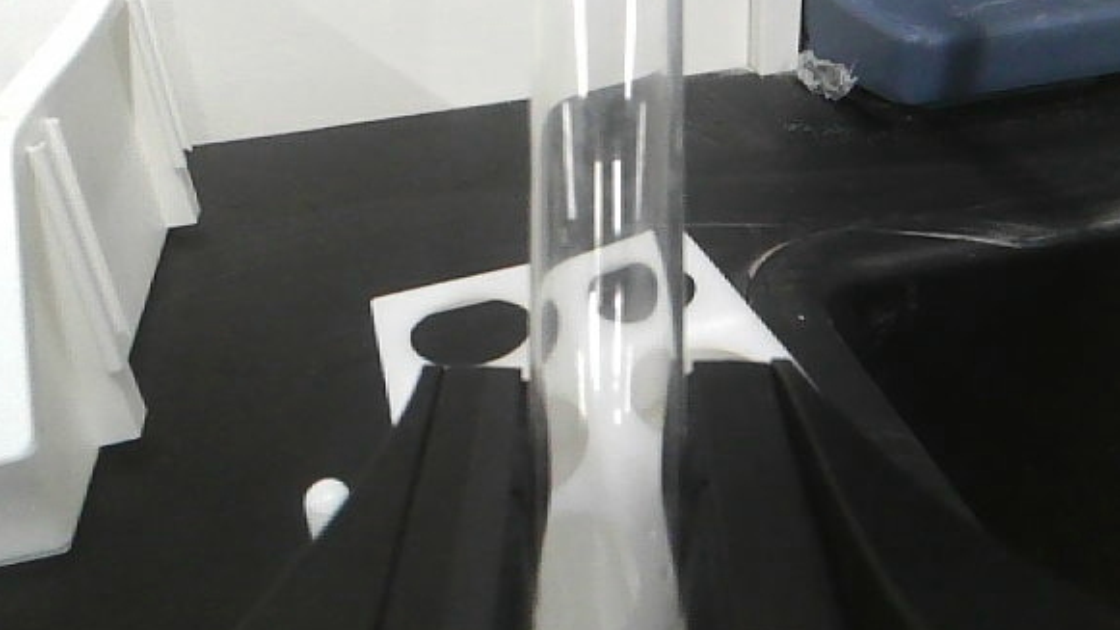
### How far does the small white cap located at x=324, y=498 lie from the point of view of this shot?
181 mm

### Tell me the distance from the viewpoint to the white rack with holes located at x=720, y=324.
178 mm

